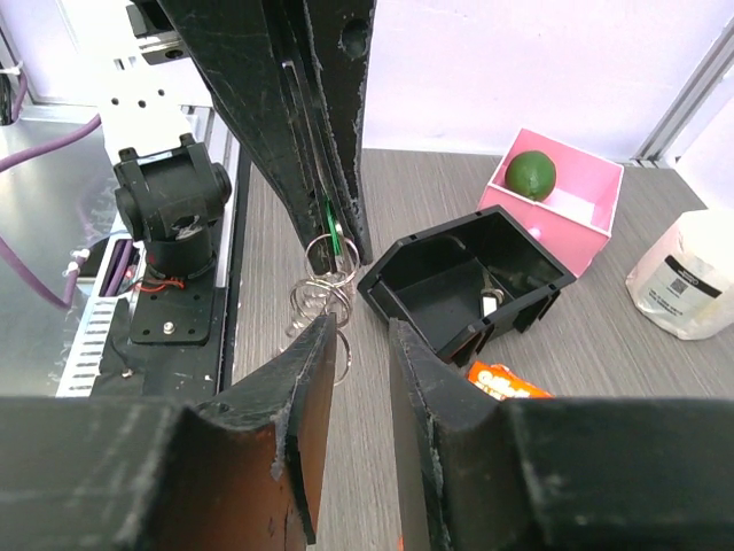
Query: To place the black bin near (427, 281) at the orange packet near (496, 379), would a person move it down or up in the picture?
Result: down
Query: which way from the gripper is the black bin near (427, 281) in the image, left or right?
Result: right
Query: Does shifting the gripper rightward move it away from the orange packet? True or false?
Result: False.
